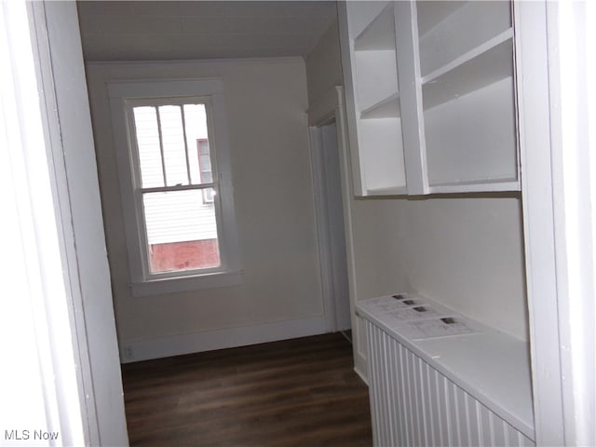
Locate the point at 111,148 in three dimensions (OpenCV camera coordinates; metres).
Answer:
(-1.68, -0.67, 3.61)

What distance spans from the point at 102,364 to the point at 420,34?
1679 millimetres

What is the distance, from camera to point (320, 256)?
4039mm

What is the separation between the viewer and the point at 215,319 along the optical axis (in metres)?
3.93

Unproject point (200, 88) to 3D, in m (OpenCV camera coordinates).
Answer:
(-0.90, -1.25, 3.72)

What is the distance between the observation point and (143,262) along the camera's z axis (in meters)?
3.76

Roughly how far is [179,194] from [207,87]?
1.03 meters

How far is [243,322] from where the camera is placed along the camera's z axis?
3.98m

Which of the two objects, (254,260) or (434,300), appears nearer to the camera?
(434,300)

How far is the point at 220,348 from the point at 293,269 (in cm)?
106

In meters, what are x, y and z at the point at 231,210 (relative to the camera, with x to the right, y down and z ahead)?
(-0.64, -0.12, 3.84)

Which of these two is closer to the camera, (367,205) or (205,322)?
(367,205)

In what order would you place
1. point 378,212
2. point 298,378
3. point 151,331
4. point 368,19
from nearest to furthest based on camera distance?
point 368,19 < point 378,212 < point 298,378 < point 151,331

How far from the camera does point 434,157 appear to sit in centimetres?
176

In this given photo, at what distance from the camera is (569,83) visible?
55 centimetres

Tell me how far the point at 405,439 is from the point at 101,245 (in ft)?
4.72

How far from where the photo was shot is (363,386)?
2.95 meters

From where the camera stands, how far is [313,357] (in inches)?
140

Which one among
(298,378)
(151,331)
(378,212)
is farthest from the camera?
(151,331)

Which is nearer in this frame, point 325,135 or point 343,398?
point 343,398

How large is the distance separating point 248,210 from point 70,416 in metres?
3.40

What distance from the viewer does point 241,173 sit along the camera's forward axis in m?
3.86

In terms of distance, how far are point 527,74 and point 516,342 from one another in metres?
1.08
